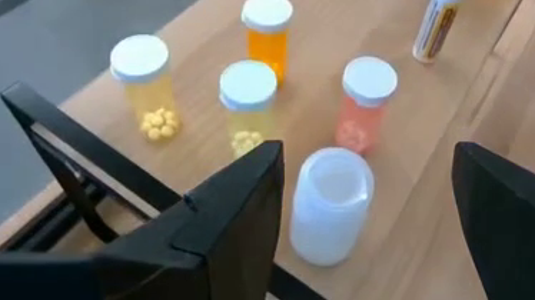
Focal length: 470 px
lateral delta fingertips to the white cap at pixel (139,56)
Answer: It's 10.3 centimetres to the left.
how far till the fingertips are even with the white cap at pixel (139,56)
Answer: Approx. 11.3 centimetres.
